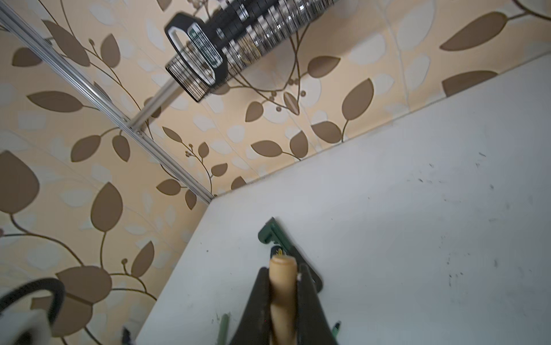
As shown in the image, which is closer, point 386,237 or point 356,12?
point 386,237

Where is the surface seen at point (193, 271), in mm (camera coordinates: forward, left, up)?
(595, 276, -300)

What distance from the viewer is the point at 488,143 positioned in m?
0.335

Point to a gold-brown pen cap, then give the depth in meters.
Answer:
(283,287), 0.082 meters

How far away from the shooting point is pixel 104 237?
1.983 ft

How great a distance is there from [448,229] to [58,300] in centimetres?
48.0

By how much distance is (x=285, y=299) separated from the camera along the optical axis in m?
0.082

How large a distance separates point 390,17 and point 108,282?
1.000 metres

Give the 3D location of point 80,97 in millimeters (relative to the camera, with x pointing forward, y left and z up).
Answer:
(663, 697, 225)

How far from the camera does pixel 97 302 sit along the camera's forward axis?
0.552 meters

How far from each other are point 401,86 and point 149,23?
686 mm

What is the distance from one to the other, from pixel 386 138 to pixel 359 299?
1.176 ft

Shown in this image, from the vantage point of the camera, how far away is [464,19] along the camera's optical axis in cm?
39.9

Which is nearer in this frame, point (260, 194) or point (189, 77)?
point (189, 77)

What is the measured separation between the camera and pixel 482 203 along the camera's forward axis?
283 millimetres

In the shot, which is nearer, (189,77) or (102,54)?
(189,77)

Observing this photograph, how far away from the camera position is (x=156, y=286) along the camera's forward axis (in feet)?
2.211

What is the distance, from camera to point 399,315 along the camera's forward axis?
254 millimetres
